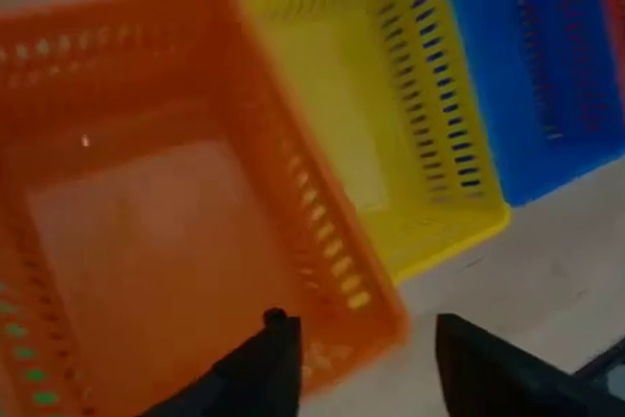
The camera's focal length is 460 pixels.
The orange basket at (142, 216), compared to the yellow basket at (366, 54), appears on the left side in the image.
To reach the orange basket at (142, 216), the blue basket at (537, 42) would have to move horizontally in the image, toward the left.
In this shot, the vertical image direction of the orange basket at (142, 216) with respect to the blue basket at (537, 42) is down.
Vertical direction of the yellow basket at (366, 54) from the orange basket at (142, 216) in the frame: up
